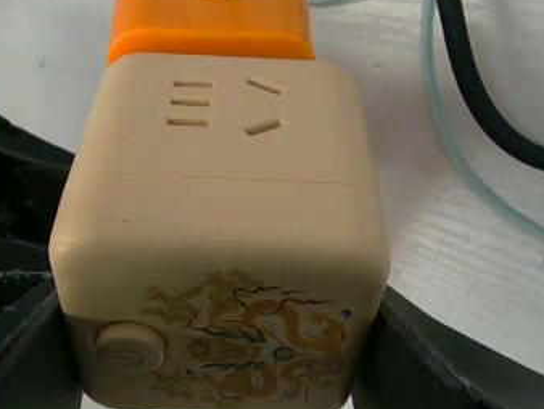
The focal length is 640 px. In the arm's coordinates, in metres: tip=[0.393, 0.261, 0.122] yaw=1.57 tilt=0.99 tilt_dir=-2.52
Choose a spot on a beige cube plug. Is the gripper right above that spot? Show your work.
Beige cube plug: pixel (213, 229)
Spot straight below the gripper: (420, 226)
Gap right in the image ≈ 0.030 m, after correcting for the viewing angle (in raw pixels, the point is left of the landing spot)
Gap up in the image ≈ 0.020 m
Image right, in the arm's axes = (cos(yaw), sin(yaw)) = (cos(1.57), sin(1.57)) = (0.001, 1.000)
Image up, in the arm's axes = (-sin(yaw), cos(yaw)) = (-1.000, 0.001)
Move = gap right · image right + gap up · image up = 0.030 · (0.001, 1.000) + 0.020 · (-1.000, 0.001) = (-0.020, 0.030) m
Target = tip + move = (0.393, 0.261) + (-0.020, 0.030) = (0.373, 0.291) m
Distance to move = √((-0.020)² + 0.030²) = 0.036 m
Lined up (within 0.02 m)? 0.036 ≥ 0.02, so no
